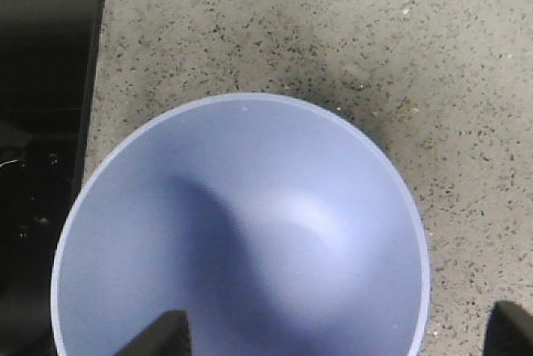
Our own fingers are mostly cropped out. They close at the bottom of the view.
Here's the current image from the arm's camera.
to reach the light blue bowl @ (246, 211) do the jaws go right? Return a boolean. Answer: False
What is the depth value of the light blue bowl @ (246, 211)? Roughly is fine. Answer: It's roughly 279 millimeters from the lens.
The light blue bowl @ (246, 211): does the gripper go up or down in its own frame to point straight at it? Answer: The gripper should go down.
